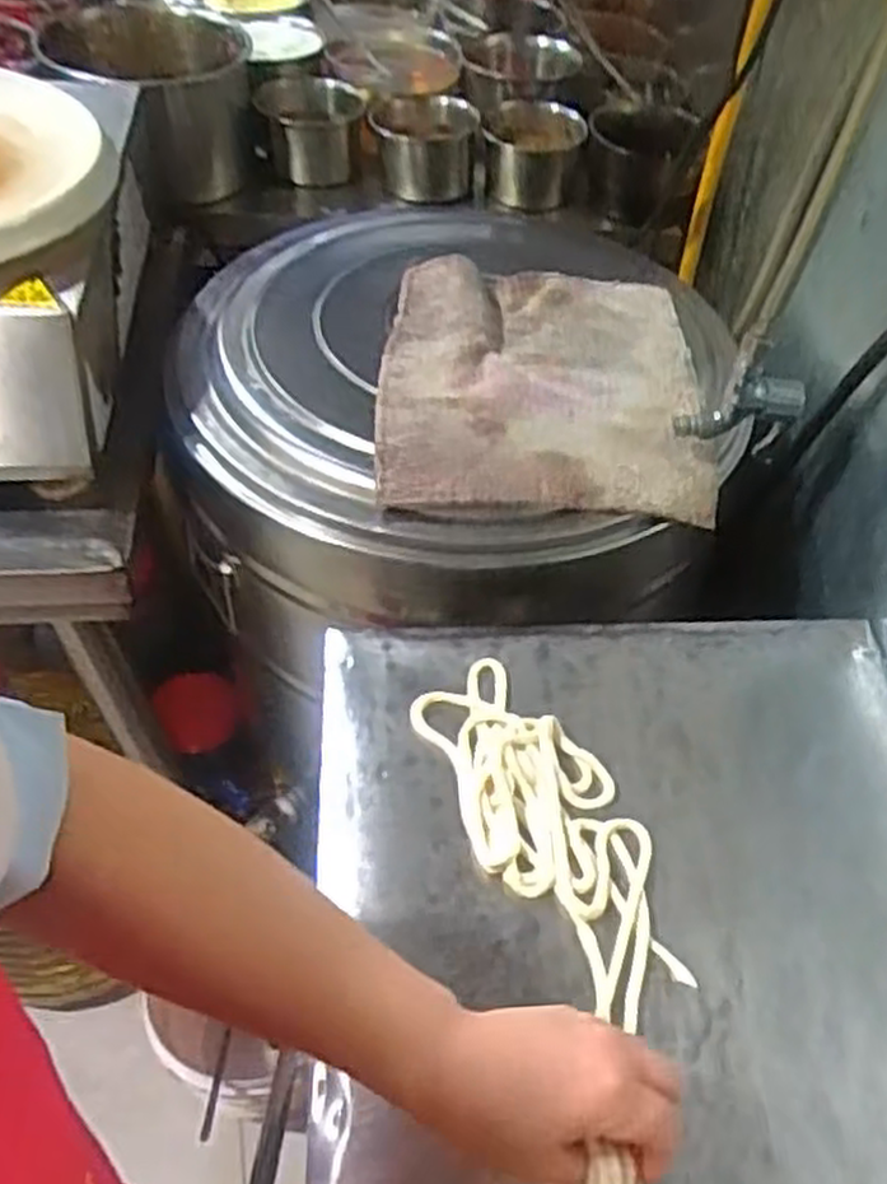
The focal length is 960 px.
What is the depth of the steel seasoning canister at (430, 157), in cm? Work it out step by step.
Opposite edges: (367, 120), (480, 120)
True size ≈ 12.4 cm
Apparent size = 480 - 367 = 113 px
Distance from the camera = focal length * true size / apparent size = 960 * 12.4 / 113 = 105.3 cm
